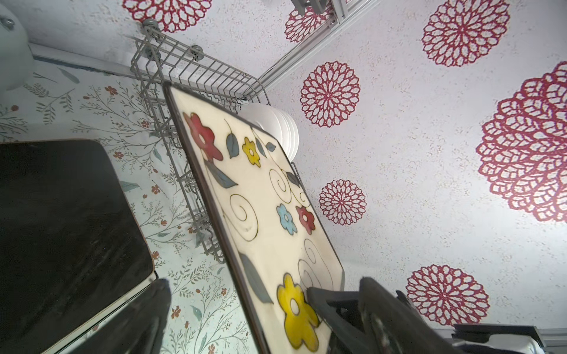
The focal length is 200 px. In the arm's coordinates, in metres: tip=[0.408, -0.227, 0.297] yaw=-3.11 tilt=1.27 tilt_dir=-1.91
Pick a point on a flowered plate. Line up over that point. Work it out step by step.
Flowered plate: pixel (280, 256)
Spot straight below the gripper: (94, 315)
Gap right in the picture ~ 0.052 m
Gap up in the picture ~ 0.030 m
Picture right, in the arm's axes = (cos(yaw), sin(yaw)) = (cos(-3.11), sin(-3.11)) = (-1.000, -0.032)
Picture up, in the arm's axes = (-sin(yaw), cos(yaw)) = (0.032, -1.000)
Move = gap right * picture right + gap up * picture up = 0.052 * (-1.000, -0.032) + 0.030 * (0.032, -1.000) = (-0.051, -0.032) m
New position = tip + move = (0.408, -0.227) + (-0.051, -0.032) = (0.357, -0.259) m
Distance to move = sqrt((-0.051)**2 + (-0.032)**2) = 0.060 m
Lined up before the move (within 0.02 m)? 0.060 >= 0.02, so no
